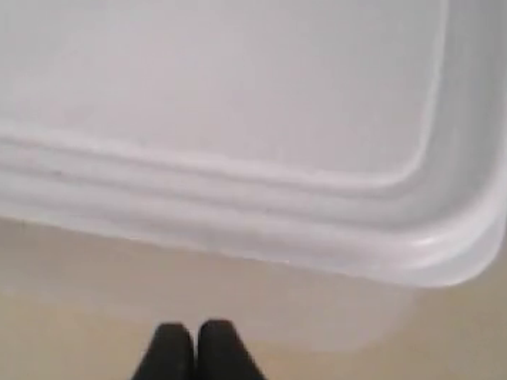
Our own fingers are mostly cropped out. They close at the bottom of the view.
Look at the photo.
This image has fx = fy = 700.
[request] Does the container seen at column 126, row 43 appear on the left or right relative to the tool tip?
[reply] For the container seen at column 126, row 43, it's left.
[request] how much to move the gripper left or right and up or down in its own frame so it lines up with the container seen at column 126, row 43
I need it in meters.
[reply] The gripper should go 0.013 meters left and 0.049 meters up.
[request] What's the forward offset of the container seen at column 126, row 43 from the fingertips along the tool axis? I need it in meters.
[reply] Around 0.046 meters to go.
